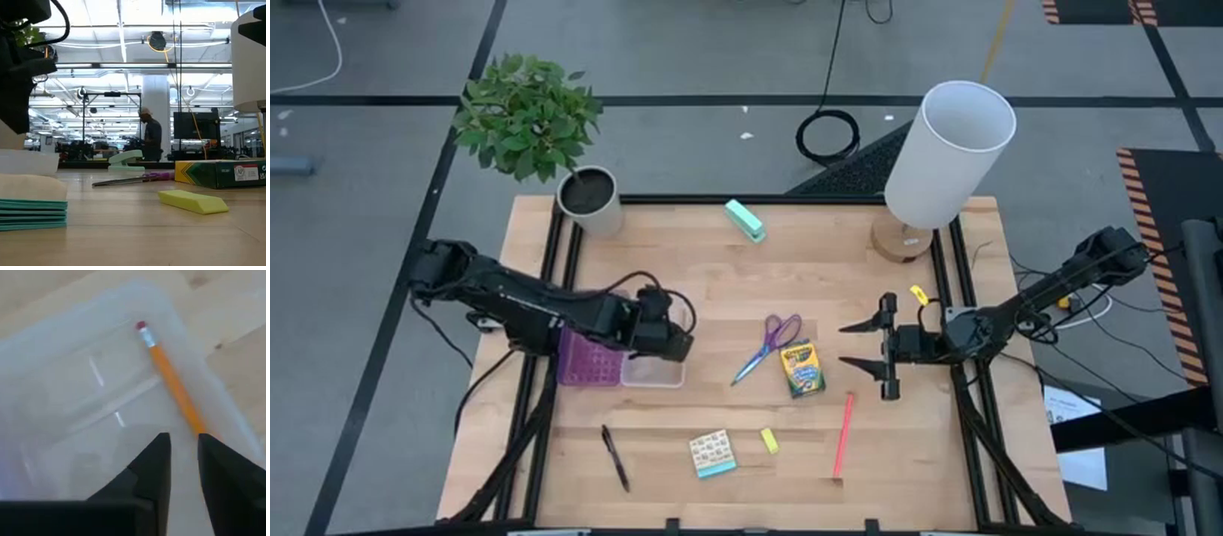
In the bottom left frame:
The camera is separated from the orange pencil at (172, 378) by 18.2 cm.
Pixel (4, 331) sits 19.4 cm from the camera.
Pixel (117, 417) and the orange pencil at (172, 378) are 4.5 cm apart.
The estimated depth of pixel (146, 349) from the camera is 18.7 cm.
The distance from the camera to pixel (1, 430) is 18.2 cm.
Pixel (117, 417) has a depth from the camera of 18.2 cm.
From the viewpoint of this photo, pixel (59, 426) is 18.0 cm away.
